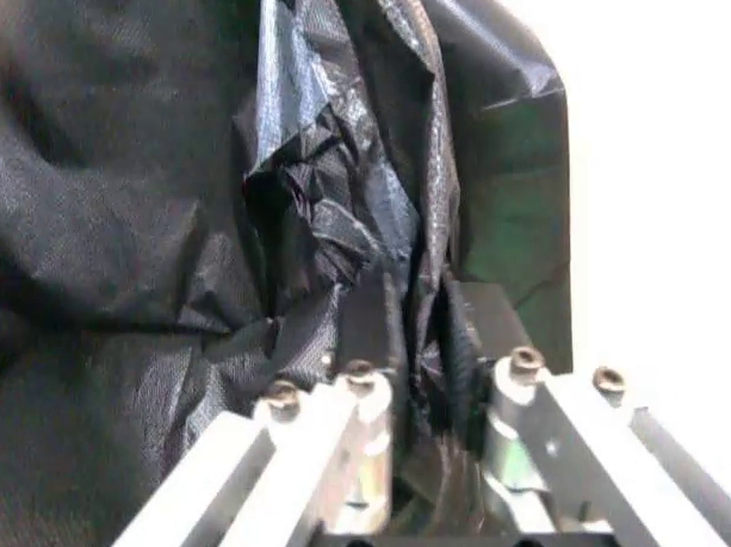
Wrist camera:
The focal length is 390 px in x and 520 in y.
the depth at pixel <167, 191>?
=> 165 mm.
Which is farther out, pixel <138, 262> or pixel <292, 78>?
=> Pixel <138, 262>.
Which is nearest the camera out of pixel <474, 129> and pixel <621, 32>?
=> Pixel <474, 129>.
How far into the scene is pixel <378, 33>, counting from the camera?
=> 123 mm.
